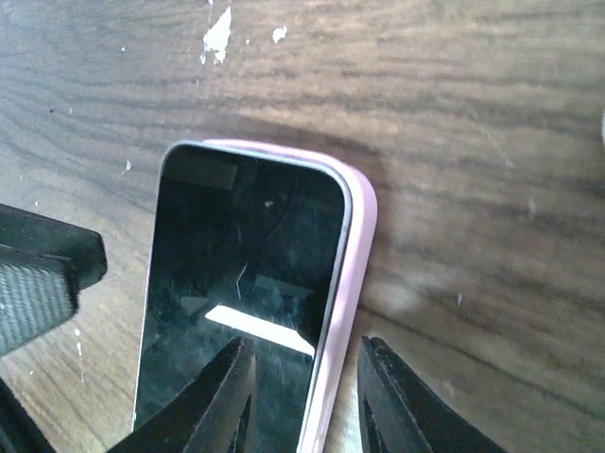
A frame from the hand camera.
Please report the distance between the lens and pixel column 533, row 288. (Unit: m)

0.09

Is pixel column 125, row 199 less than 0.3 m away from where the picture was taken?

yes

Which is nearer in depth, pixel column 260, row 265 or pixel column 534, row 353?

pixel column 534, row 353

Is the distance from the camera to pixel column 284, row 201 smaller than the distance from the camera to pixel column 97, row 353?

yes

Checking: how far is pixel column 361, row 85 from my camera right now? (Unit: m)

0.11

Measure how far pixel column 284, row 201 and pixel column 534, row 353 are from each other. (Unit: m)

0.07

If you measured straight from pixel column 260, row 265 to pixel column 361, row 85 with a ruler, what would you get? (Unit: m)

0.06

